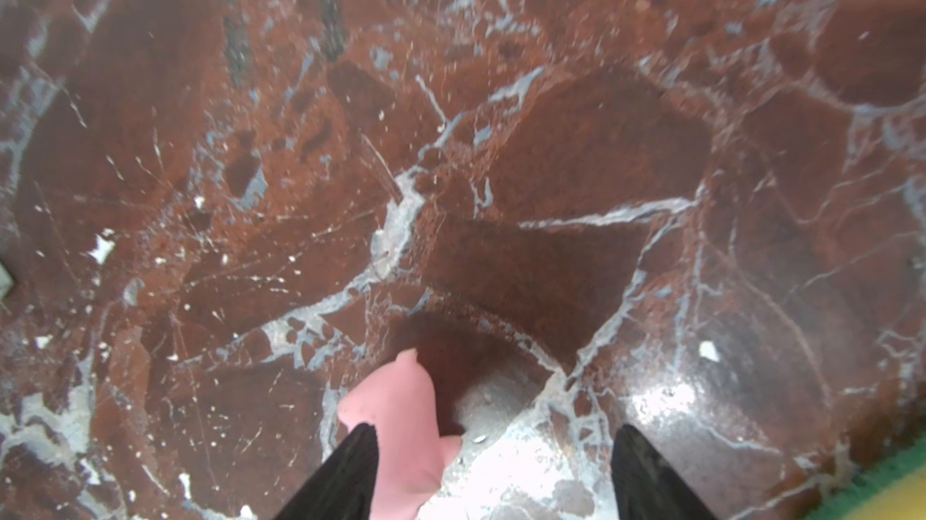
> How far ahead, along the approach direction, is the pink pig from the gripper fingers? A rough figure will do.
Approximately 2 centimeters
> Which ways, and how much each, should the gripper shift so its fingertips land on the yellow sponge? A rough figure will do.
Right by 11 centimeters; down by 2 centimeters; back by 1 centimeter
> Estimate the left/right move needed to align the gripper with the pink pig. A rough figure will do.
Left by 3 centimeters
